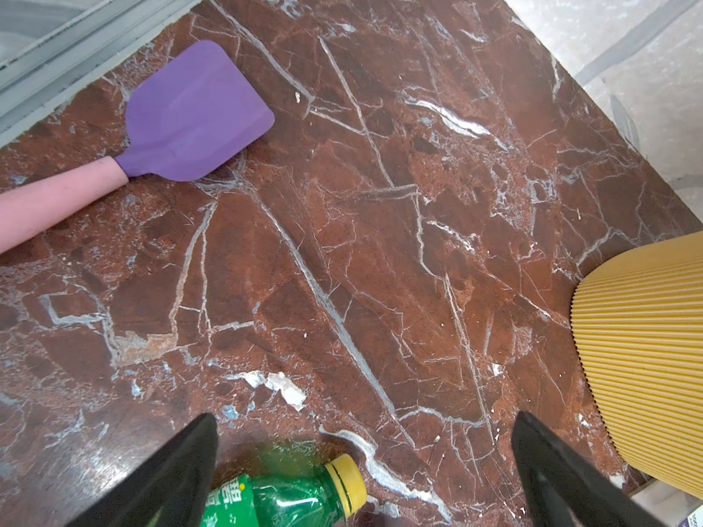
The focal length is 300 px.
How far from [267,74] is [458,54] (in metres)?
0.208

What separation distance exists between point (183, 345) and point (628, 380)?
0.361 metres

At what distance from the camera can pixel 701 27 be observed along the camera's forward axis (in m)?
0.299

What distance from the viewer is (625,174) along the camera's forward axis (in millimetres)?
367

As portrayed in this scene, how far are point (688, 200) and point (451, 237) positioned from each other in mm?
419

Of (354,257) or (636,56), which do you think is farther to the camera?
(636,56)

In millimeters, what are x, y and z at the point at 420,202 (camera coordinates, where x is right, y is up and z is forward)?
(64, 52, 268)

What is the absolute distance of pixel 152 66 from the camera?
0.221m

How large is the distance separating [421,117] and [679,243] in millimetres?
271

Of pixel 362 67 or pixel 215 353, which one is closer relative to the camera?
pixel 215 353

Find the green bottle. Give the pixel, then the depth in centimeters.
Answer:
(280, 497), 17.6 centimeters

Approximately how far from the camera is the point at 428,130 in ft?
0.933

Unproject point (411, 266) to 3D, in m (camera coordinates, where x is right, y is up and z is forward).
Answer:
(0.052, -0.003, 0.254)

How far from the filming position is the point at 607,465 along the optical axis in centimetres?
28.1

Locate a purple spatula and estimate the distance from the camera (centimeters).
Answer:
[192, 115], 20.4 centimeters

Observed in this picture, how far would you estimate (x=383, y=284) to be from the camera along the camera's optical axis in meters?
0.244

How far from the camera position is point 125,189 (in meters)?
0.202

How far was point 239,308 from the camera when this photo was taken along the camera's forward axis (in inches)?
8.25

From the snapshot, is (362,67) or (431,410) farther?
(362,67)
